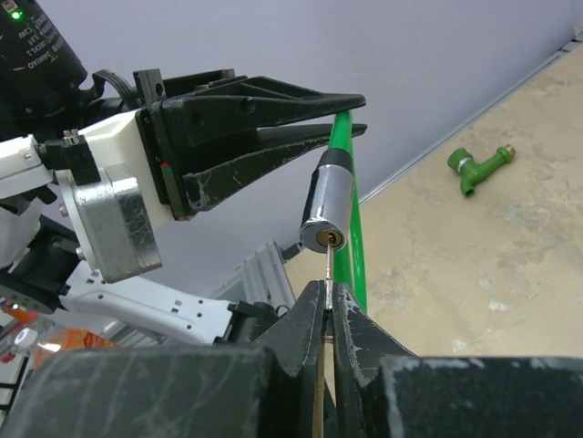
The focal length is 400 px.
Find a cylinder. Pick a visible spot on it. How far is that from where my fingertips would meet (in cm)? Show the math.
Where the fingertips would meet: pixel (330, 294), depth ≈ 14.8 cm
Cylinder: pixel (323, 230), depth ≈ 16.9 cm
Ahead = object depth - fingertip depth = 16.9 - 14.8 = 2.1 cm
Right of the fingertips ≈ -0.3 cm
Down from the fingertips ≈ -2.4 cm
Straight-line distance = √(ahead² + right² + down²) = √(2.1² + (-0.3)² + (-2.4)²) = 3.2 cm
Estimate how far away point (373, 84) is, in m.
0.710
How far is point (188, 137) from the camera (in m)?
0.193
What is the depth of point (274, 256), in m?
0.786
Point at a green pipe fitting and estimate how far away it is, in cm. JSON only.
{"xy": [474, 171], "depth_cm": 62.5}
